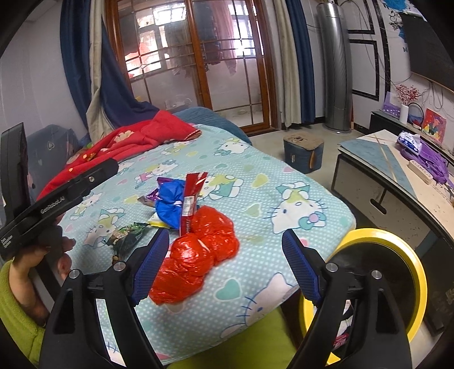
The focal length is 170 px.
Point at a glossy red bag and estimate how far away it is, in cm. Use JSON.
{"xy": [188, 250], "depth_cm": 17.2}
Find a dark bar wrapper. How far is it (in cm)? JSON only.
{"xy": [123, 238], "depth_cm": 22.0}
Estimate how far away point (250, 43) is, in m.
1.517
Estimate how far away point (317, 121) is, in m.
2.099
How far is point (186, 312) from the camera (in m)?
0.154
